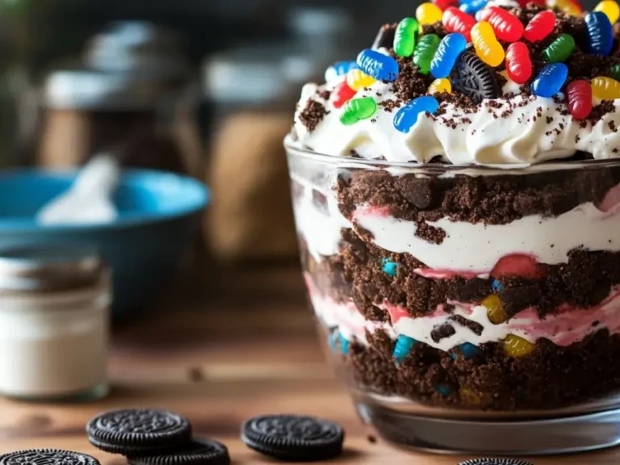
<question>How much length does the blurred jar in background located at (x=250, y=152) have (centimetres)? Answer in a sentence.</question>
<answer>A ruler laid along the blurred jar in background located at (x=250, y=152) would read about 14.0 cm.</answer>
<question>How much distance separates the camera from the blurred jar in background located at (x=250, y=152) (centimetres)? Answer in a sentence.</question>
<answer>In camera coordinates, the blurred jar in background located at (x=250, y=152) has a depth of 112.8 cm.</answer>
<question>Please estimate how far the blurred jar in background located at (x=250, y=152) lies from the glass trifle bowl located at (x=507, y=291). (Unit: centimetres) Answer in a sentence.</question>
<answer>The actual distance between the blurred jar in background located at (x=250, y=152) and the glass trifle bowl located at (x=507, y=291) is close to 43.7 cm.</answer>
